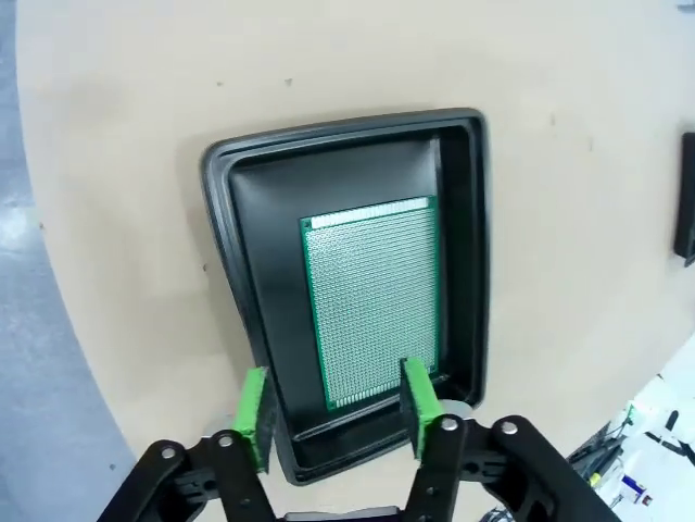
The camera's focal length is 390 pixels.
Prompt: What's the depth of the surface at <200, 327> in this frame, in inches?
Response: About 7.2in.

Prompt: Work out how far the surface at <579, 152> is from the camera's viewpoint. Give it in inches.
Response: About 10.2in.

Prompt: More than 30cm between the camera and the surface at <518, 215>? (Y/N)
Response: N.

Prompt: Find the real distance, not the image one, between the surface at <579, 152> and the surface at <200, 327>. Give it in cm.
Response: About 28.8cm.

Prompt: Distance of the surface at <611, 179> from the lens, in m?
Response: About 0.289m.

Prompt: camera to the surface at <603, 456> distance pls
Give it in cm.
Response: About 88.6cm.

